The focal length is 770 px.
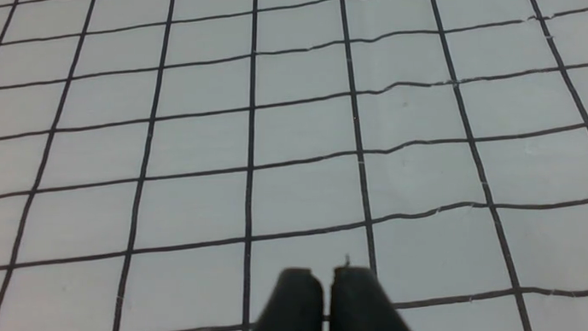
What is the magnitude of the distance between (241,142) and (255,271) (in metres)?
0.07

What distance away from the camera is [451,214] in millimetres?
276

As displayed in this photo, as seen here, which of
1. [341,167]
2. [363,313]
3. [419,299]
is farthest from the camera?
[341,167]

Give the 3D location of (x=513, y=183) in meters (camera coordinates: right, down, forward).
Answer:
(0.081, 0.007, 0.282)

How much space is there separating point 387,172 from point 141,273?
0.324 ft

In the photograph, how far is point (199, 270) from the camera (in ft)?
0.91

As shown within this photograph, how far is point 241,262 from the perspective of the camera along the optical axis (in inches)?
10.89

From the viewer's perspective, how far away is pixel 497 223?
27.1 centimetres

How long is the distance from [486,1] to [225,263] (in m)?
0.18

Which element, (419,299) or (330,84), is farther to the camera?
(330,84)

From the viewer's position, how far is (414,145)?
0.30m

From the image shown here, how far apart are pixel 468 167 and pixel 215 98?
0.386ft

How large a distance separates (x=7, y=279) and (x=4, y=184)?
51 mm

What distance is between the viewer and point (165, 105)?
0.34 metres

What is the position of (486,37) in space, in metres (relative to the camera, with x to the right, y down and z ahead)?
(0.087, -0.058, 0.344)

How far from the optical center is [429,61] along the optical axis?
13.33 inches

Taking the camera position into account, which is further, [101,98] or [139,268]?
[101,98]

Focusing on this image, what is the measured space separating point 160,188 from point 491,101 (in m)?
0.14

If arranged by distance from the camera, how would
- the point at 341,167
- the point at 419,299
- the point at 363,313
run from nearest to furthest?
the point at 363,313 < the point at 419,299 < the point at 341,167

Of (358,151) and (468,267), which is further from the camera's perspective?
(358,151)

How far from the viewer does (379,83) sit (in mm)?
334

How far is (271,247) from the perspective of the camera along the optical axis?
0.28m

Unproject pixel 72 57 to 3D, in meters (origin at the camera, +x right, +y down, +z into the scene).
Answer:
(-0.109, -0.053, 0.380)
